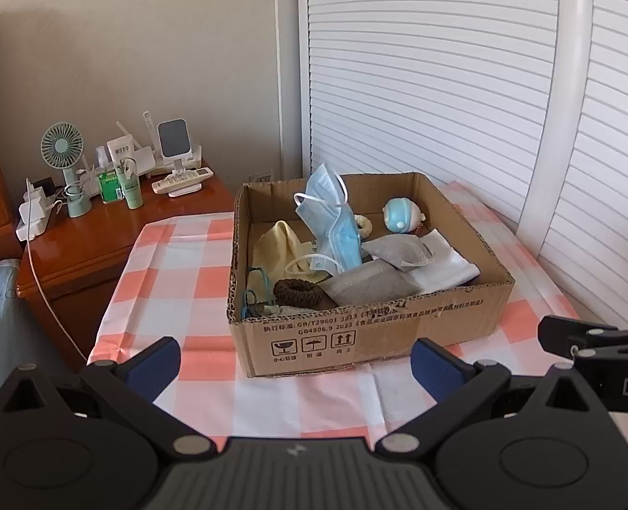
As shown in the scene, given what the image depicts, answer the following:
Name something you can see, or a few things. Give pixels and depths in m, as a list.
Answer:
- yellow cloth (276, 246): 0.387 m
- white cloth (443, 265): 0.371 m
- blue mask (333, 223): 0.400 m

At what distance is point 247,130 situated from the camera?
1.010m

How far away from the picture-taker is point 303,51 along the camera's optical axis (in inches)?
35.34

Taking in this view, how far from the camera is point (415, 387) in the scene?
29.5 centimetres

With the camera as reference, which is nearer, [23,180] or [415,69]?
[415,69]

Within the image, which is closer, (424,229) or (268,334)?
(268,334)

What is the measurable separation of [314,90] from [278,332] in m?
0.854

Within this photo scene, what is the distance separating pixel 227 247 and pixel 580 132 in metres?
0.505

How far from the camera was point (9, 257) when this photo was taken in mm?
577

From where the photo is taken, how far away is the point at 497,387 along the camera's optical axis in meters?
0.078

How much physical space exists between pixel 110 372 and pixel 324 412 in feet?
0.758

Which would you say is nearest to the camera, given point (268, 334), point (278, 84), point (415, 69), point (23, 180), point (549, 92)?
point (268, 334)

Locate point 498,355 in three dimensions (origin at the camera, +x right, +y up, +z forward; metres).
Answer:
(0.187, -0.101, 0.312)

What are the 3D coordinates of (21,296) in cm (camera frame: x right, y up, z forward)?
(-52.8, -7.5, 47.5)

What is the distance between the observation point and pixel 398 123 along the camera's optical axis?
0.707 m

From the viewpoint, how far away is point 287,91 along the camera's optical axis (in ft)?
3.230

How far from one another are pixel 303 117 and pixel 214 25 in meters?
0.391

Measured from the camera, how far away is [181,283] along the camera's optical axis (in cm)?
40.8
